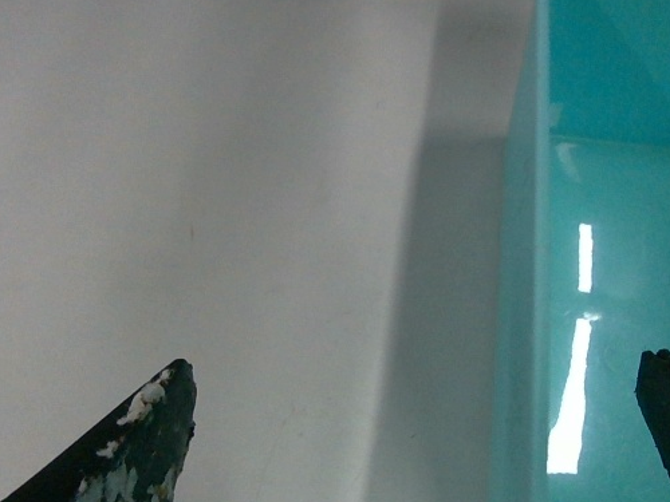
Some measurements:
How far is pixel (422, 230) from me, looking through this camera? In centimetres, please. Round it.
24cm.
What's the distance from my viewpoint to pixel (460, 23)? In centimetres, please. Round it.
30cm.
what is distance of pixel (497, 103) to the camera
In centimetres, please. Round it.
27cm.
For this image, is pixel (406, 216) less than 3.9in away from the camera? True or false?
False.
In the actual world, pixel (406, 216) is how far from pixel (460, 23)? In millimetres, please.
130mm.
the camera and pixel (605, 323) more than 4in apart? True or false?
True.
